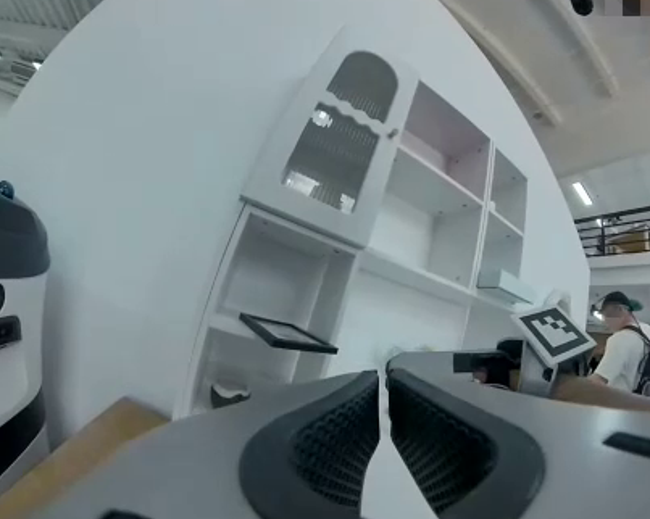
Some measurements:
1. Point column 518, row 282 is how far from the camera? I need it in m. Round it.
Estimated at 0.65 meters.
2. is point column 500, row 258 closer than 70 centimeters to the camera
nope
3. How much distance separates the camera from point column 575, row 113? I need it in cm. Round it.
Maybe 283 centimeters.
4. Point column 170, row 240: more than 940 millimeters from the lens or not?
nope
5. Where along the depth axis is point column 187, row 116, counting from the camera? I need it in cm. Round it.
That's 72 centimeters.
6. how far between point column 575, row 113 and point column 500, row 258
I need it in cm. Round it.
It's about 545 centimeters.
